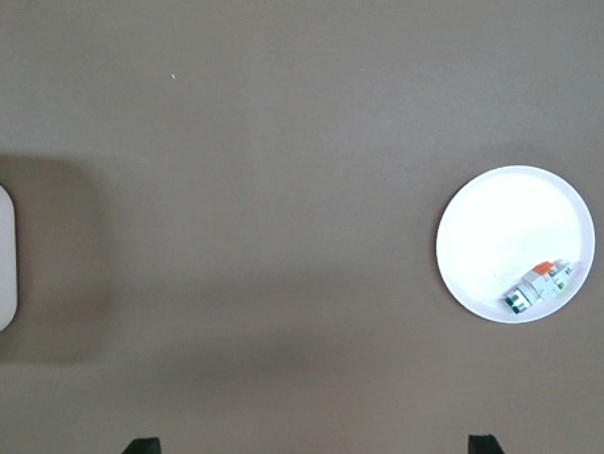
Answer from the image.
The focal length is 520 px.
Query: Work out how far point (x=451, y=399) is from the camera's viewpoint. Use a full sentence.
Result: Point (x=451, y=399) sits 62 cm from the camera.
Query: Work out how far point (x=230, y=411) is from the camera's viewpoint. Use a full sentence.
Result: Point (x=230, y=411) sits 65 cm from the camera.
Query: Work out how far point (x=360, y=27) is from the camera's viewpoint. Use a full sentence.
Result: Point (x=360, y=27) sits 61 cm from the camera.
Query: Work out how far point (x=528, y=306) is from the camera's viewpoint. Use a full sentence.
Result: Point (x=528, y=306) sits 58 cm from the camera.
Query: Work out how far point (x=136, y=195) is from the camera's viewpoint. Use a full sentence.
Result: Point (x=136, y=195) sits 65 cm from the camera.
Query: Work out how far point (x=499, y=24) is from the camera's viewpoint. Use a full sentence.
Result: Point (x=499, y=24) sits 59 cm from the camera.
